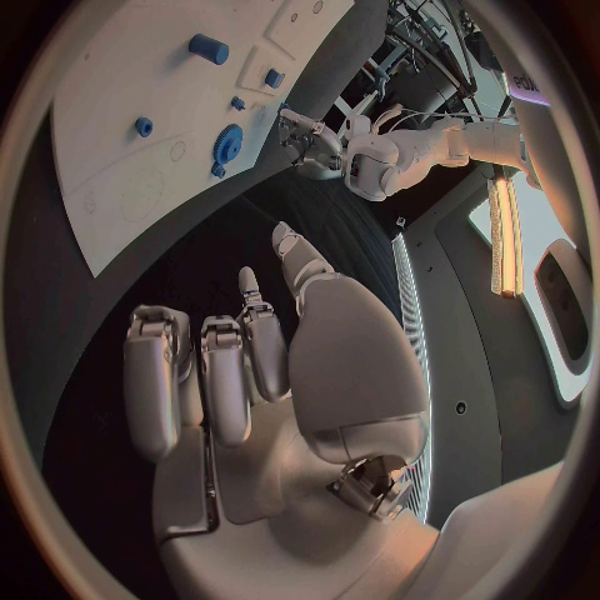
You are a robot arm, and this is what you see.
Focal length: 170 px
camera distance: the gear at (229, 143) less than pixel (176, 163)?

No

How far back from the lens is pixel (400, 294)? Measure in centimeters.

About 197.1 centimeters

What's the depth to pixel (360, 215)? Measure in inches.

About 80.8 inches

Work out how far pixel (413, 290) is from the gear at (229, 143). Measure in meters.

About 2.258 meters

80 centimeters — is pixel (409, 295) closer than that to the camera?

No

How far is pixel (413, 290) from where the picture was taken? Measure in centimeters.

About 181.1 centimeters

